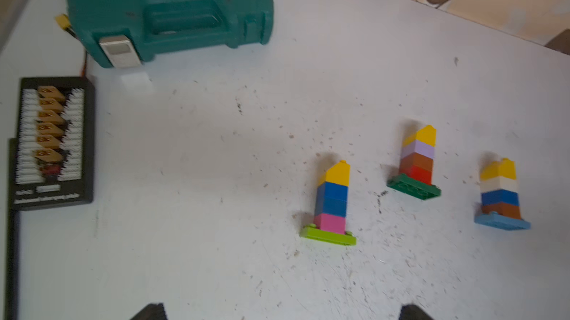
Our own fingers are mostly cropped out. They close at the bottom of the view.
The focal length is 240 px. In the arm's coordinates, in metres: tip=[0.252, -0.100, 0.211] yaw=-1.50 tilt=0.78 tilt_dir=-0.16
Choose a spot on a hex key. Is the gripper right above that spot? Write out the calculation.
Hex key: at (11, 264)
Where the gripper would land: (244, 278)
Offset right in the picture ≈ -0.236 m
Offset up in the picture ≈ 0.017 m
Picture right, in the arm's axes = (cos(yaw), sin(yaw)) = (cos(-1.50), sin(-1.50)) = (0.071, -0.997)
Picture up, in the arm's axes = (-sin(yaw), cos(yaw)) = (0.997, 0.071)
Move = offset right * picture right + offset up * picture up = -0.236 * (0.071, -0.997) + 0.017 * (0.997, 0.071) = (0.000, 0.236) m
Target = tip + move = (0.252, -0.100) + (0.000, 0.236) = (0.252, 0.136) m
Length of the move = sqrt(0.000^2 + 0.236^2) = 0.236 m
Lined up (within 0.02 m)? 0.236 >= 0.02, so no
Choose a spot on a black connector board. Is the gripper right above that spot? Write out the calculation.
Black connector board: at (50, 141)
Where the gripper would land: (244, 278)
Offset right in the picture ≈ -0.212 m
Offset up in the picture ≈ 0.134 m
Picture right, in the arm's axes = (cos(yaw), sin(yaw)) = (cos(-1.50), sin(-1.50)) = (0.071, -0.997)
Picture up, in the arm's axes = (-sin(yaw), cos(yaw)) = (0.997, 0.071)
Move = offset right * picture right + offset up * picture up = -0.212 * (0.071, -0.997) + 0.134 * (0.997, 0.071) = (0.119, 0.221) m
Target = tip + move = (0.252, -0.100) + (0.119, 0.221) = (0.371, 0.121) m
Length of the move = sqrt(0.119^2 + 0.221^2) = 0.251 m
Lined up (within 0.02 m)? 0.251 >= 0.02, so no
